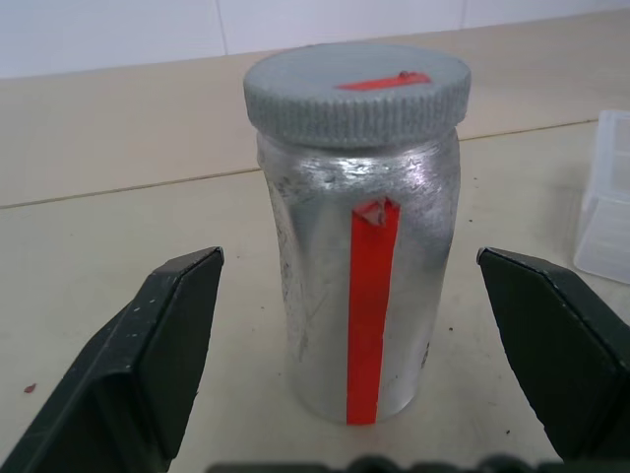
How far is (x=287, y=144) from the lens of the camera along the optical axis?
75 millimetres

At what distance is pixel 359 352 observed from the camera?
0.102 m

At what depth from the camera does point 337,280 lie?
0.088m

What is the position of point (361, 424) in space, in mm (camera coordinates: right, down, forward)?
(15, 59, 123)

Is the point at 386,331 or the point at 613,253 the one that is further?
the point at 613,253

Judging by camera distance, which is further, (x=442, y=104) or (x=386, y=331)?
(x=386, y=331)

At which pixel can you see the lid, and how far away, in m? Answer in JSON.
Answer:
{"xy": [356, 91], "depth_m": 0.068}

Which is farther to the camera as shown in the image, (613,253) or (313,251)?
(613,253)

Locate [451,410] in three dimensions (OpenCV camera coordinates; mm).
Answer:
(43, 55, 123)

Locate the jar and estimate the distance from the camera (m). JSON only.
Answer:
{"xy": [358, 286], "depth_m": 0.088}

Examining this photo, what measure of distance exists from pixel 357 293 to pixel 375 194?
0.085 feet

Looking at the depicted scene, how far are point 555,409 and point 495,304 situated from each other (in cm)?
2.7

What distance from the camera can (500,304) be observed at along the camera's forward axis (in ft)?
0.299

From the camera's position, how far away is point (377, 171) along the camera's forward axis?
0.072 m

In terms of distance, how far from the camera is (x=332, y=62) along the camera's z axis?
0.085 metres

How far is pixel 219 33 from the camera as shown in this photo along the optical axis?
0.556 meters

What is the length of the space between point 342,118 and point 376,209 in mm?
19

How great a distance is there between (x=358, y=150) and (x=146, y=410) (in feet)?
0.186

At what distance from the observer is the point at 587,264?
6.82 inches
